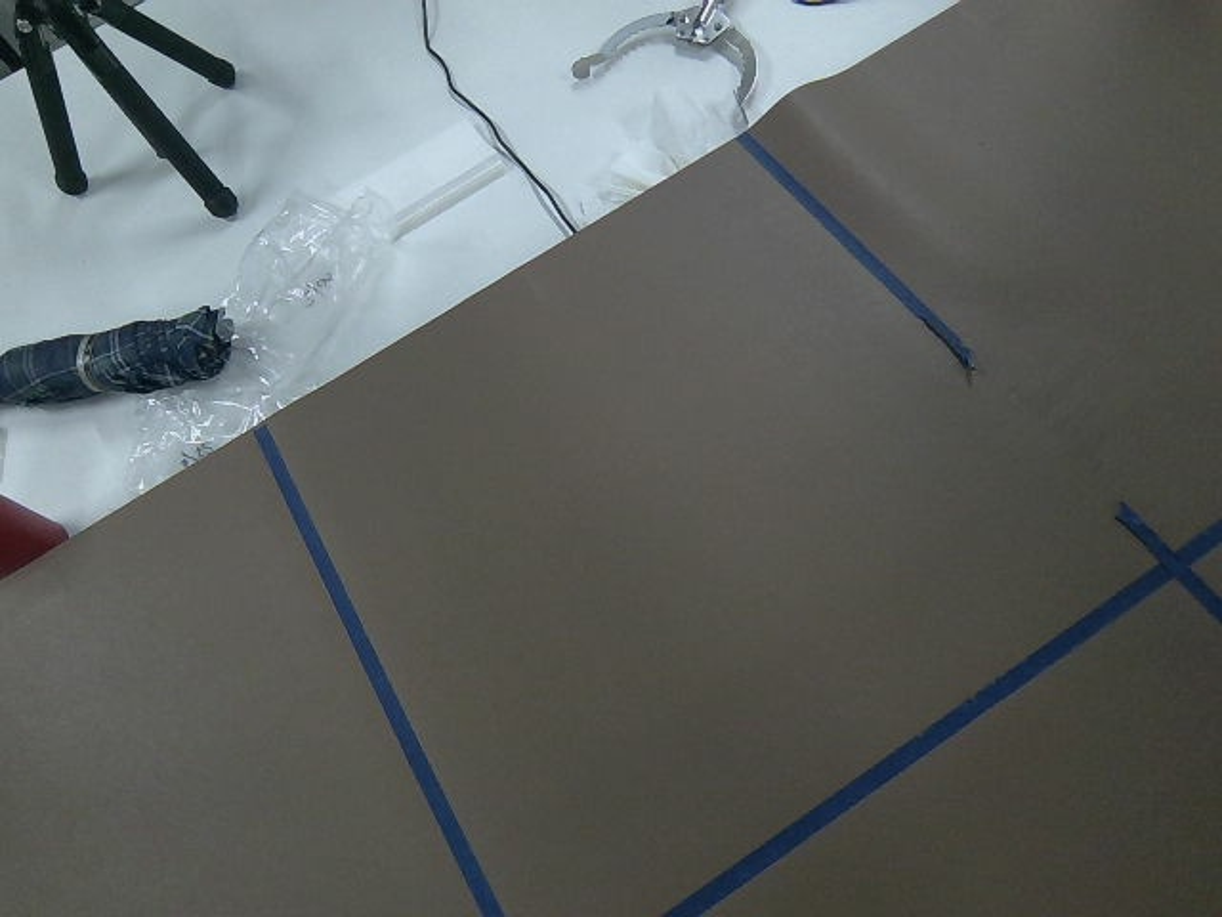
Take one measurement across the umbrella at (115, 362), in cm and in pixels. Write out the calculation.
Physical span ≈ 5.0 cm
Edge pixels: (109, 331), (122, 391)
Span in the image = √((122 - 109)² + (391 - 331)²) = 61 px
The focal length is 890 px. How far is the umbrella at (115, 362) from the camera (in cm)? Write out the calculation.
Depth = focal length · physical span / span in the image = 890 · 5.0 / 61 = 73.0 cm
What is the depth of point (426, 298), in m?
0.76
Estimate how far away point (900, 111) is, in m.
0.64
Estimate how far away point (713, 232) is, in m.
0.62
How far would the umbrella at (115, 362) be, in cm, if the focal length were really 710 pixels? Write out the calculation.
Depth = focal length · physical span / span in the image = 710 · 5.0 / 61 = 58.2 cm
